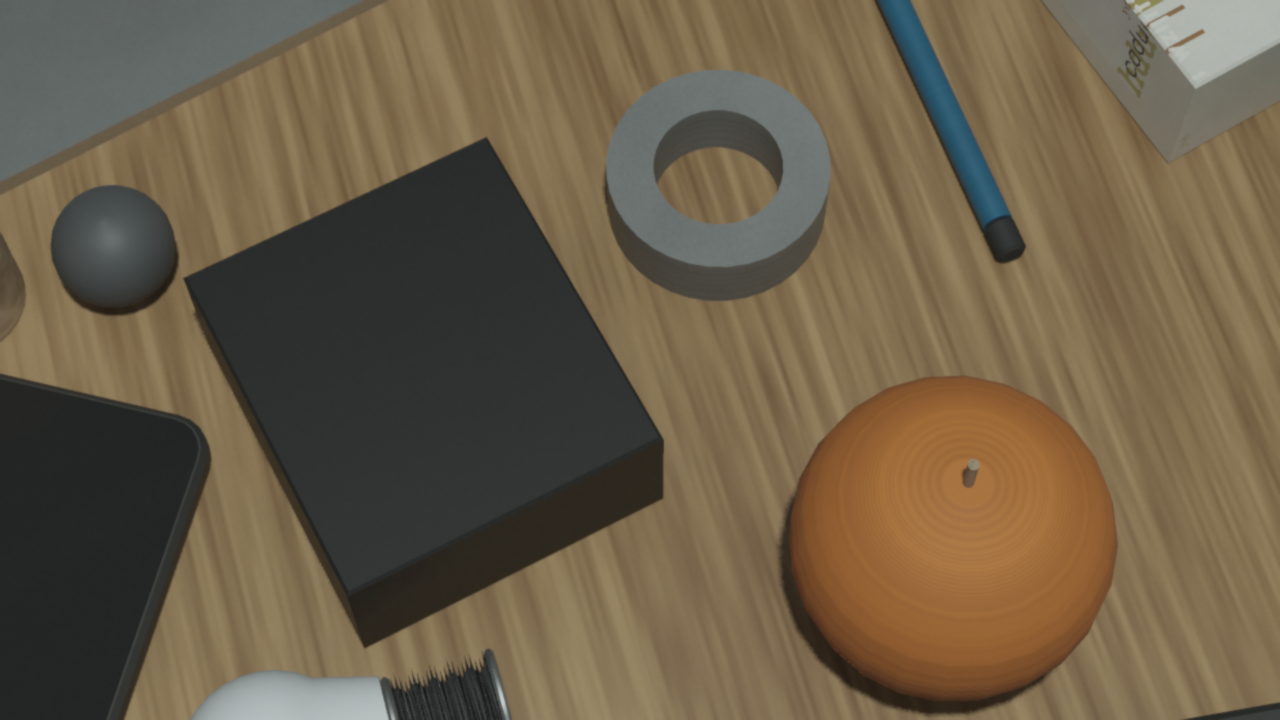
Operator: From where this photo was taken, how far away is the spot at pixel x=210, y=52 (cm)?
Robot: 66.1
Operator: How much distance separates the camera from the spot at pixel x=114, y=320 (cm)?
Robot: 63.6
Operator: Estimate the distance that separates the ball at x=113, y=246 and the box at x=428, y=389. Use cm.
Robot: 8.9
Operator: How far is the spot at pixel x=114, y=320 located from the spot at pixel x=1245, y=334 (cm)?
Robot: 27.9
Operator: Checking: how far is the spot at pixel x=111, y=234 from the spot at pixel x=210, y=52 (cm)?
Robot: 7.1
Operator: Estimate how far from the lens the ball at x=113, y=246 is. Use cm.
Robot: 61.3
